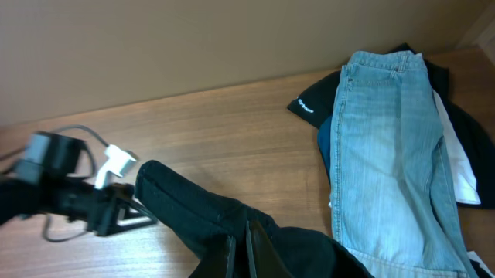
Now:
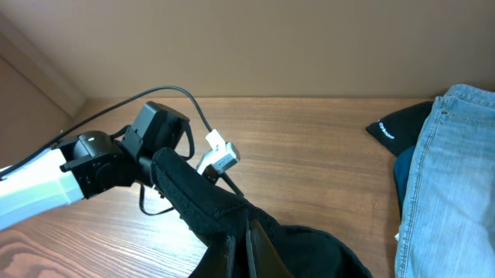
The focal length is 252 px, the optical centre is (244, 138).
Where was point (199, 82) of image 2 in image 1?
[108, 90]
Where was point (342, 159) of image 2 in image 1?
[271, 142]
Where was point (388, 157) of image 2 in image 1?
[311, 131]
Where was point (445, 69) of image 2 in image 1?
[344, 39]
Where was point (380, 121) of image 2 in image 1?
[298, 98]
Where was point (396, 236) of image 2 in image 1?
[329, 204]
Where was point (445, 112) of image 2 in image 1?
[351, 79]
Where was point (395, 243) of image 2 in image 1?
[329, 211]
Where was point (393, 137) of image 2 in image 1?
[312, 111]
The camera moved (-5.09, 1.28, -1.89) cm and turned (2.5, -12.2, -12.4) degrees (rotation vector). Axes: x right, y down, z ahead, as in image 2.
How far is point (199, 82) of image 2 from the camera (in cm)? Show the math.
Same point in image 1: (108, 90)
Lens distortion: small
Corrected for the turn = (108, 90) rotated by (-2.5, 12.2, 12.4) degrees = (182, 85)
Disparity in x = 182 − 199 = -17 px
Pixels from centre = 182 − 244 = -62 px
Depth = (focal length × move right − pixels from centre × move ahead) / disparity = (252 × (-5.09) − (-62) × (-1.89)) / (-17) = (-1282.68 − 117.18) / (-17) = -1399.86 / (-17) = 82.3 cm
